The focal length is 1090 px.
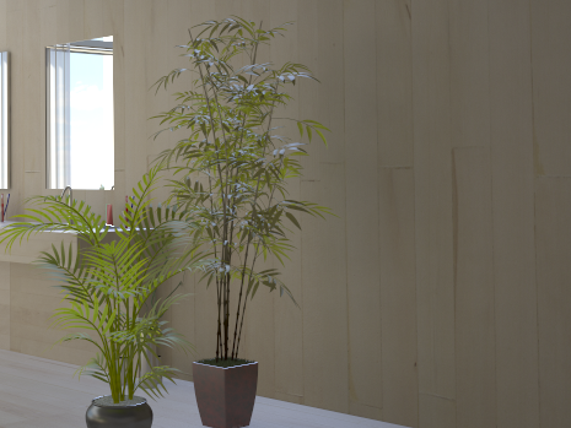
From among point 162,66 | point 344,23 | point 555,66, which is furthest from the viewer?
point 162,66

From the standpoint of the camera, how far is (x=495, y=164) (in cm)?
441

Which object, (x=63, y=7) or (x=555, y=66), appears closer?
(x=555, y=66)

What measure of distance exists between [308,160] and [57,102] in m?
2.00

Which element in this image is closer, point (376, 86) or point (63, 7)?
point (376, 86)

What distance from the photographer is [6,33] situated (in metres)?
6.69

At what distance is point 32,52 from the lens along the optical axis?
6503 millimetres

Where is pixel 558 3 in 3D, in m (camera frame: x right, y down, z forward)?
(1.02, -0.80, 4.20)

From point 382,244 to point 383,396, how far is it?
2.14ft

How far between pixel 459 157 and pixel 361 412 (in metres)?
1.22

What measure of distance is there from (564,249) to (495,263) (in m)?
0.30

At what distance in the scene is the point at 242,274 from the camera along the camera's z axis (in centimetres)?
468

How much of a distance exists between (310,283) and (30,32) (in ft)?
8.64

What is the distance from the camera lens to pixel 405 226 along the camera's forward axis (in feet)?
15.4

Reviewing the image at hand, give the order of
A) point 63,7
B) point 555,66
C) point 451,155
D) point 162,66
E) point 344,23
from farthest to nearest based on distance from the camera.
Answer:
point 63,7 → point 162,66 → point 344,23 → point 451,155 → point 555,66

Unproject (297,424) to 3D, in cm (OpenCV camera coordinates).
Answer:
(4, 89, 474)

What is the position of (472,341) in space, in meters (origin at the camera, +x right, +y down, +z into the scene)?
(0.74, 0.50, 4.52)

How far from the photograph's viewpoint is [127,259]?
4020mm

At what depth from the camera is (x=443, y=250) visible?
181 inches

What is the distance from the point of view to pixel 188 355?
565 cm

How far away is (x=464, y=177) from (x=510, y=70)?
1.53ft

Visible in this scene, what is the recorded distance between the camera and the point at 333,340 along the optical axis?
5.00 m

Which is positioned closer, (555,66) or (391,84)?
(555,66)
